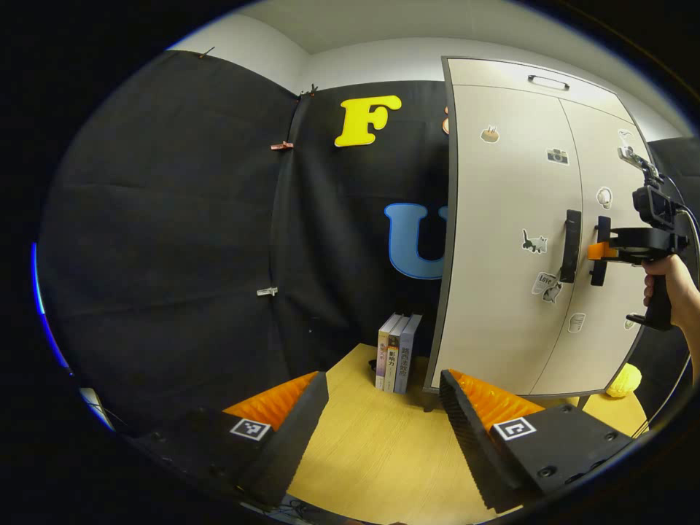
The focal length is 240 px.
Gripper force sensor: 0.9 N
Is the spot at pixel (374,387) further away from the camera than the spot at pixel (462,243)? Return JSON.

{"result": true}

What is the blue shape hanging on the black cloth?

A letter U.

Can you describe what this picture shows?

A gripper's two jaws reach over a light wooden surface toward a pale cabinet with stickers and a few upright books, in front of black cloth with colorful letters, while a hand at the right holds another device by the cabinet handles.

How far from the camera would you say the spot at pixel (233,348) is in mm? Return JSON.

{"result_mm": 810}

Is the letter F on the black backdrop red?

No, it's yellow.

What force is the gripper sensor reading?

0.9 N

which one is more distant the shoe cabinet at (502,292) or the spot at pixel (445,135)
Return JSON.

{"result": "spot at pixel (445,135)"}

